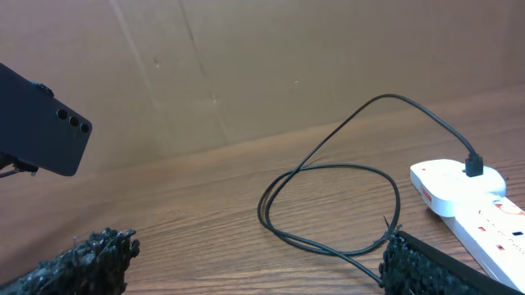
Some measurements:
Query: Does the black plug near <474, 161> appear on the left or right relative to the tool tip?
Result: right
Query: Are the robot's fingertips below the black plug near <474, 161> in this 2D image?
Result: Yes.
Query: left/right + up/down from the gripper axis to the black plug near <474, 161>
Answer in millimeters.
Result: 212mm right, then 51mm down.
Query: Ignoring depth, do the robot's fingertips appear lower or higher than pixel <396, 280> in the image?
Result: Higher.
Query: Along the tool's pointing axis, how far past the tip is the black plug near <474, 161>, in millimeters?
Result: Roughly 162mm.
